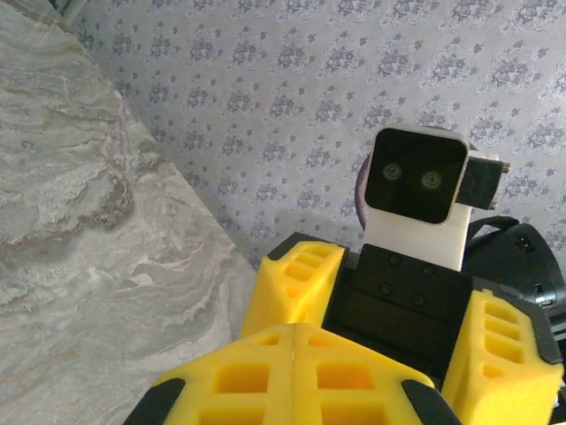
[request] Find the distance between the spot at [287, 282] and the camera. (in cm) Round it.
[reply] 12
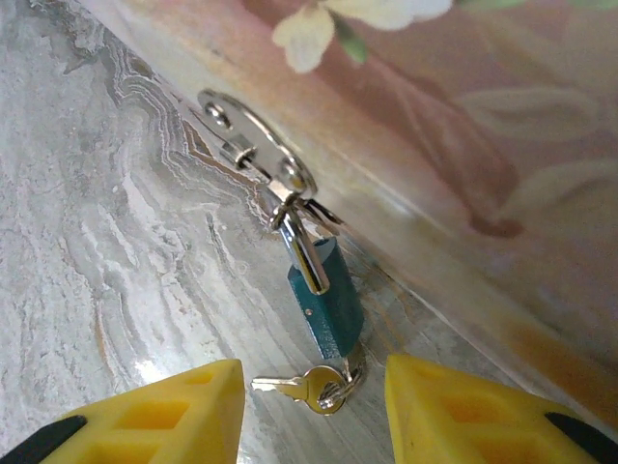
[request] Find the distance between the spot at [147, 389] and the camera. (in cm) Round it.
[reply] 7
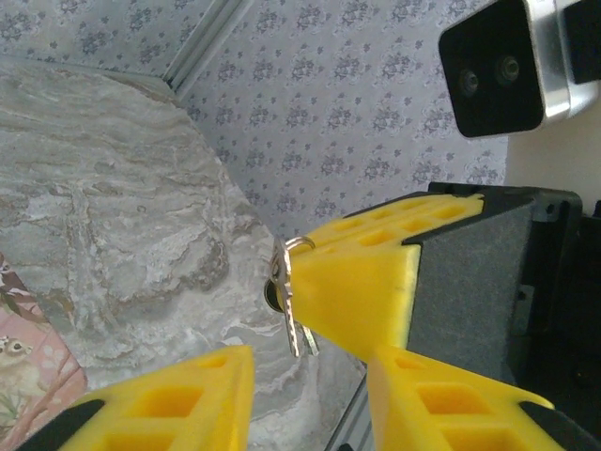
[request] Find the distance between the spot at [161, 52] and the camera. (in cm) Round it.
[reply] 72
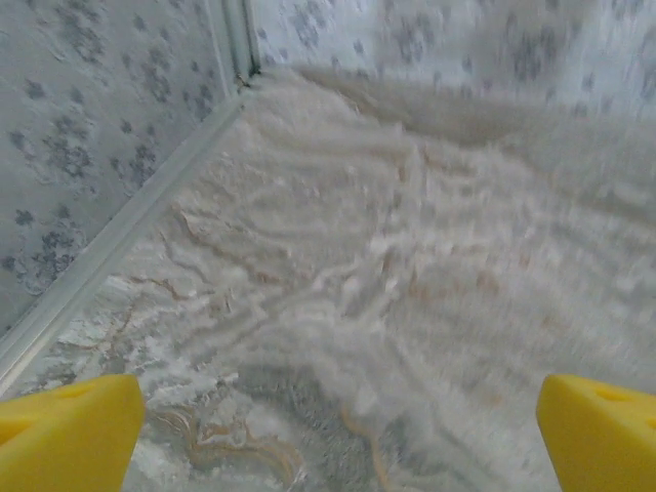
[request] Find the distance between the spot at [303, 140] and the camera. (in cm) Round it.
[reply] 35
